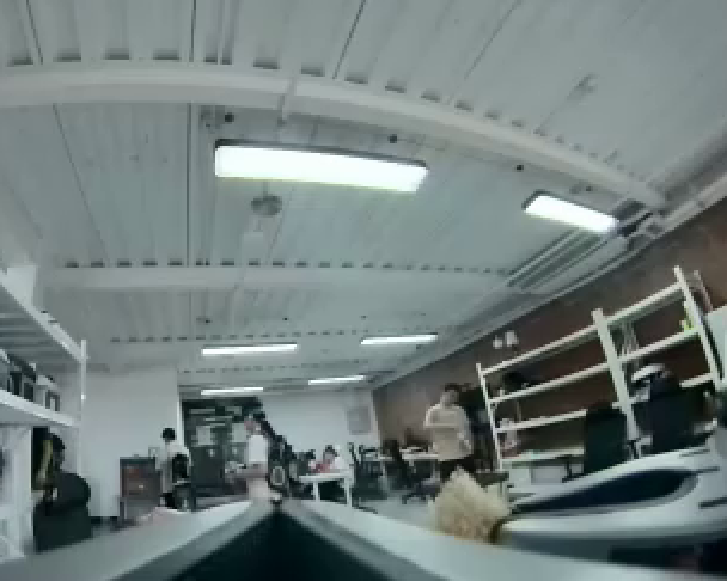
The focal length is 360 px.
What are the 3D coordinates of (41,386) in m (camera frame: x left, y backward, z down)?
(1.745, -1.449, 0.506)

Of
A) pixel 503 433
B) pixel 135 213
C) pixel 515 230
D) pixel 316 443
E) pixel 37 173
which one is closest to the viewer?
pixel 37 173

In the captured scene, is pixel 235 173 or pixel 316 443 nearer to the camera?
pixel 235 173

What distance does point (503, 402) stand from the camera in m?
5.500

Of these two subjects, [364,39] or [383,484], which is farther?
[383,484]

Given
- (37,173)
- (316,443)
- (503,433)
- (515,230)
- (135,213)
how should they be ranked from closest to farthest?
(37,173) → (135,213) → (515,230) → (503,433) → (316,443)

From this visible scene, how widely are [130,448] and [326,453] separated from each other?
3214mm

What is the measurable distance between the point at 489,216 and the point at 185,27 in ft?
9.825

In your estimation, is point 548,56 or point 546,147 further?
point 546,147

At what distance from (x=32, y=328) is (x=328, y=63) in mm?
2065

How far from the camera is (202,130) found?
6.238 feet

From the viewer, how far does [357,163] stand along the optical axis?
196.3cm

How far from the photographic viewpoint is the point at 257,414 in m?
2.774

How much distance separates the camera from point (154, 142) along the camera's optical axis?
6.075 feet

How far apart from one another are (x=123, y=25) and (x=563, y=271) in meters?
5.054

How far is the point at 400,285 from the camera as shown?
4.245m

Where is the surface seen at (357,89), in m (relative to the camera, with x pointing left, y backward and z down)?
(-0.001, -1.883, -1.092)

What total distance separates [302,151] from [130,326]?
138.67 inches

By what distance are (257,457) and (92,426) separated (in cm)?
390.3

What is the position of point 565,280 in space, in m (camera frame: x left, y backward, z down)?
(-2.800, -4.927, -0.166)

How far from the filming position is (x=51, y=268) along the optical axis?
2.474 metres

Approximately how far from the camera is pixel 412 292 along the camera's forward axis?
4828 mm

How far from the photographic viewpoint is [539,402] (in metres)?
5.126
